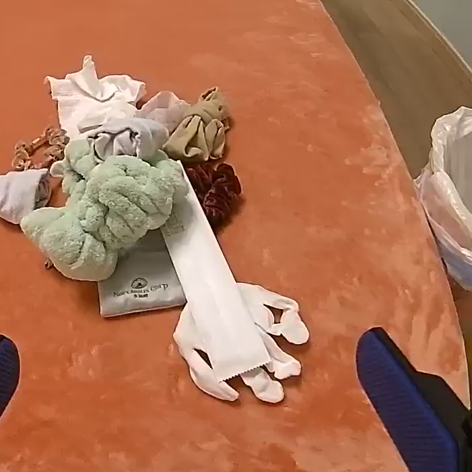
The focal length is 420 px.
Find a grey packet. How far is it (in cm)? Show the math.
Location: (139, 290)
Edge pixels: (98, 293), (172, 266)
Apparent size = √((172 - 98)² + (293 - 266)²) = 79 px
Real size ≈ 7.1 cm
Distance from the camera = focal length · real size / apparent size = 420 · 7.1 / 79 = 37.7 cm
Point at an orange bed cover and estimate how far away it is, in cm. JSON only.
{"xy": [116, 11], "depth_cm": 72.0}
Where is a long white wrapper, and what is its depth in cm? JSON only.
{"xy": [213, 277], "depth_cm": 34.3}
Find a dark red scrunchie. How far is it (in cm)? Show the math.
Location: (217, 189)
Edge pixels: (198, 198), (239, 180)
Apparent size = √((239 - 198)² + (198 - 180)²) = 45 px
Real size ≈ 4.4 cm
Distance from the camera = focal length · real size / apparent size = 420 · 4.4 / 45 = 41.1 cm
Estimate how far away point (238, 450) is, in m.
0.277
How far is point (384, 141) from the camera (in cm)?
47.0
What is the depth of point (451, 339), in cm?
31.2
